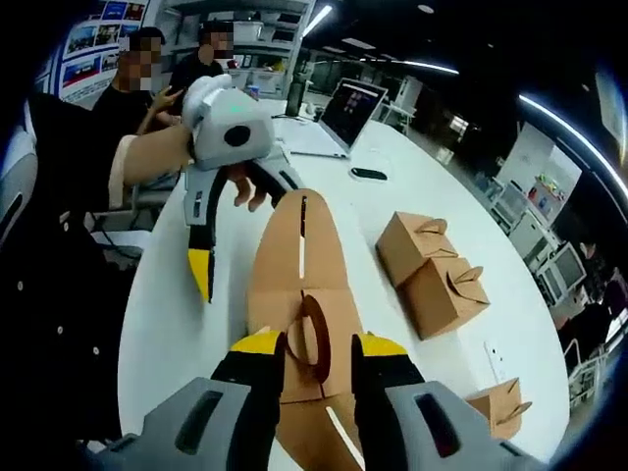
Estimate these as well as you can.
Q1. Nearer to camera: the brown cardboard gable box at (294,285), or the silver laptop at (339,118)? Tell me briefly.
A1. The brown cardboard gable box, I think.

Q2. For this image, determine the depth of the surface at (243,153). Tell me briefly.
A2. Maybe 172 millimetres.

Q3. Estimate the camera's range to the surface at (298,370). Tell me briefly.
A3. Around 125 millimetres.

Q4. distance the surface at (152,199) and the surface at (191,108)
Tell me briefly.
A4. About 782 millimetres, straight-line.

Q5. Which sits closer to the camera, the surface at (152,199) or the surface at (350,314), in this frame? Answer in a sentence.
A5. I'd say the surface at (350,314).

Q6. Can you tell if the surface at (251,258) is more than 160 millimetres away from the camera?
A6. yes

